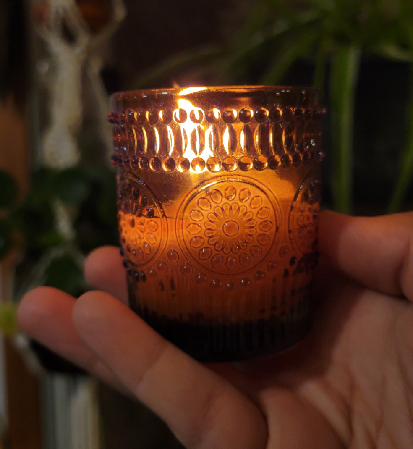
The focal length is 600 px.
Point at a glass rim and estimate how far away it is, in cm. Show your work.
Location: (213, 90)
Endpoints: (111, 95), (321, 90)
Size in pixels = sqrt((321 - 111)^2 + (95 - 90)^2) = 210 px
Real size: about 6.2 cm
Distance from the camera = focal length * real size / size in pixels = 600 * 6.2 / 210 = 17.7 cm
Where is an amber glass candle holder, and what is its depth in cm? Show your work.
Location: (219, 214)
Endpoints: (207, 88), (232, 360)
Size in pixels = sqrt((232 - 207)^2 + (360 - 88)^2) = 273 px
Real size: about 8.5 cm
Distance from the camera = focal length * real size / size in pixels = 600 * 8.5 / 273 = 18.7 cm
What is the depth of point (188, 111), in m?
0.176
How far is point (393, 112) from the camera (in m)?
0.268
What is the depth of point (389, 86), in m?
0.268
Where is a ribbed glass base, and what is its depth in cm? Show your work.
Location: (231, 333)
Endpoints: (130, 307), (307, 333)
Size in pixels = sqrt((307 - 130)^2 + (333 - 307)^2) = 179 px
Real size: about 5.8 cm
Distance from the camera = focal length * real size / size in pixels = 600 * 5.8 / 179 = 19.4 cm
